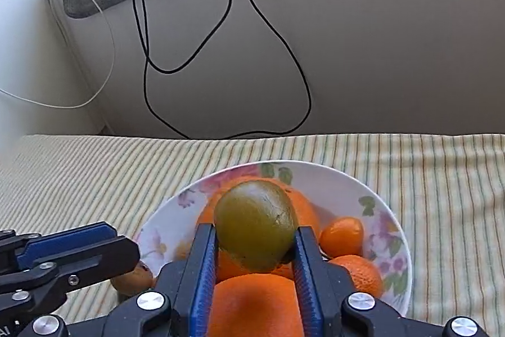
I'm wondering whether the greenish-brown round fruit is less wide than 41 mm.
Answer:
yes
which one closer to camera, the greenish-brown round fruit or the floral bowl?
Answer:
the greenish-brown round fruit
